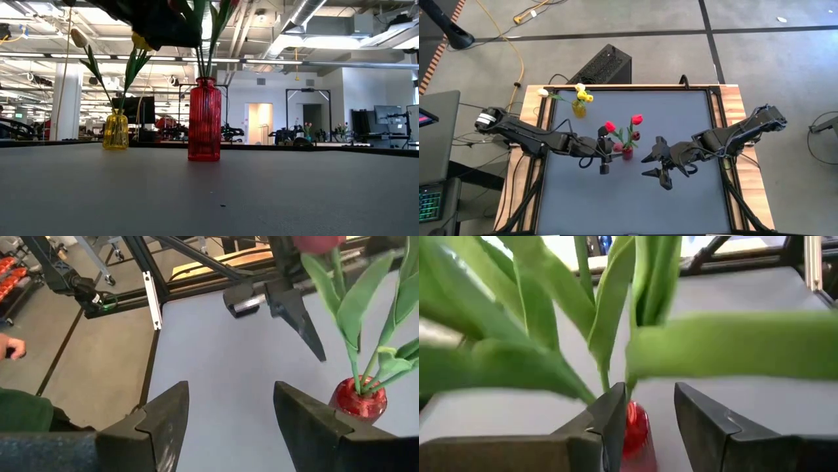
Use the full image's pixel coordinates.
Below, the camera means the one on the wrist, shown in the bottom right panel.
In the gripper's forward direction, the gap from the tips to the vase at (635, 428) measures 1.6 inches.
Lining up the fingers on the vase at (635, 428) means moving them 0.3 inches to the left and 2.2 inches down.
